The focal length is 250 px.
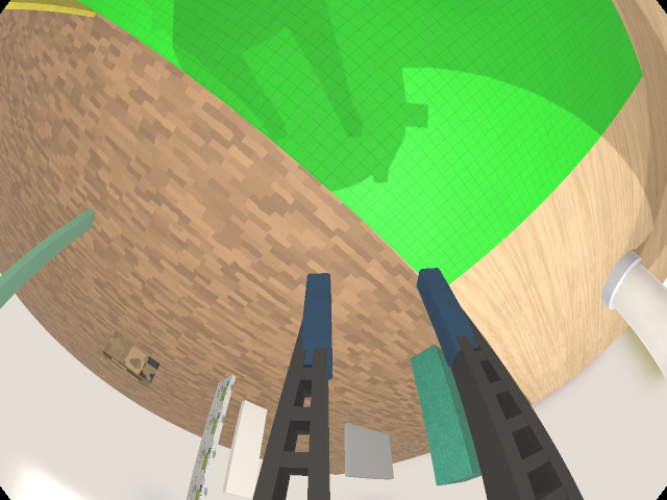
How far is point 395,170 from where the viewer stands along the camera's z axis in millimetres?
146

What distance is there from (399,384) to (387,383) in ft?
0.36

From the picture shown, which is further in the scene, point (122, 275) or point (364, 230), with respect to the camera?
point (122, 275)

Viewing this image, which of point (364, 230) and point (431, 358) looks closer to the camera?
point (364, 230)

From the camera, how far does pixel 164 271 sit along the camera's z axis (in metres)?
1.21

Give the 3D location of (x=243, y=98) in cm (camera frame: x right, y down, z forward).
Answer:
(-5.2, -8.8, 12.3)

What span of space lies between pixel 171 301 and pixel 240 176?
94.2cm

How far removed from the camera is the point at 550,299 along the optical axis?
208mm

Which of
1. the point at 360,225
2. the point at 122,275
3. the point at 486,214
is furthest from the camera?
the point at 122,275

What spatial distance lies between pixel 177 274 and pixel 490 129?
1.46 meters

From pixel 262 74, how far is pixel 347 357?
163.2 cm

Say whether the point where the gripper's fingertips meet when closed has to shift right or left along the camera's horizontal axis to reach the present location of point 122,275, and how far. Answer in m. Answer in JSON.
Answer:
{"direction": "left", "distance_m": 1.369}

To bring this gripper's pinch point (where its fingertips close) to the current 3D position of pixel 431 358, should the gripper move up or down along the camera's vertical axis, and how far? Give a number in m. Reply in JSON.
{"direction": "down", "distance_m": 0.676}

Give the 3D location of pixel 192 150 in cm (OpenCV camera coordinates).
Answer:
(-58.9, -41.5, 89.3)

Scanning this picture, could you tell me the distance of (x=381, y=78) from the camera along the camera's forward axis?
0.12 m

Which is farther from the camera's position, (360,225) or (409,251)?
(360,225)

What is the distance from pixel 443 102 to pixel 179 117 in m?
1.09

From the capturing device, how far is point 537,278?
0.19 metres

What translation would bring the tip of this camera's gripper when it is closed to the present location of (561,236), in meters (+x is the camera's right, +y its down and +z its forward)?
(0.196, -0.023, 0.080)

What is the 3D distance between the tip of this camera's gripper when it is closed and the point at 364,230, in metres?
1.00

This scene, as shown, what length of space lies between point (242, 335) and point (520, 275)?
1541 millimetres

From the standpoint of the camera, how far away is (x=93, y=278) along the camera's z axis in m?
1.26

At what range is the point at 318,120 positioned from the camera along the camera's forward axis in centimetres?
13.2

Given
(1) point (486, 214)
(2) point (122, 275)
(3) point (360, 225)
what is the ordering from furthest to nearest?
(2) point (122, 275)
(3) point (360, 225)
(1) point (486, 214)

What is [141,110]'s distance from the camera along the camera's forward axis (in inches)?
30.60

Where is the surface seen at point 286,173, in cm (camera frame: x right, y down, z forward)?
(-18.6, -30.1, 95.7)

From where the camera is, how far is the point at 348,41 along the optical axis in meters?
0.11
